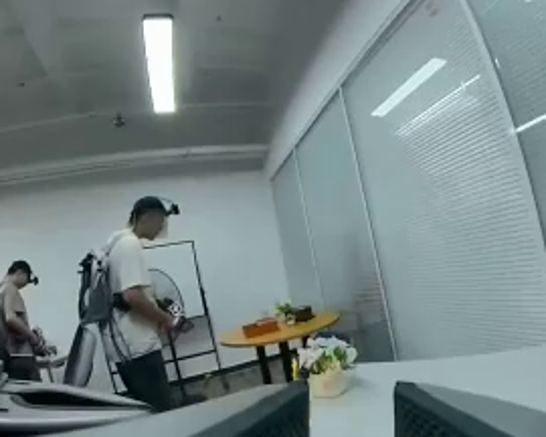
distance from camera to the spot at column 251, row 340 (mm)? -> Somewhere near 2266 mm.
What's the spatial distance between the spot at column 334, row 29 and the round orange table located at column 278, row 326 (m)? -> Around 2.449 m, point to point.
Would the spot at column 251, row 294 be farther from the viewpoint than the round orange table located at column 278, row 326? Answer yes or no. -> yes
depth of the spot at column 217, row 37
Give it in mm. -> Around 3323 mm.
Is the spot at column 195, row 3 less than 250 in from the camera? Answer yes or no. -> yes
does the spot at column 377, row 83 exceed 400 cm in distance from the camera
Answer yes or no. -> no
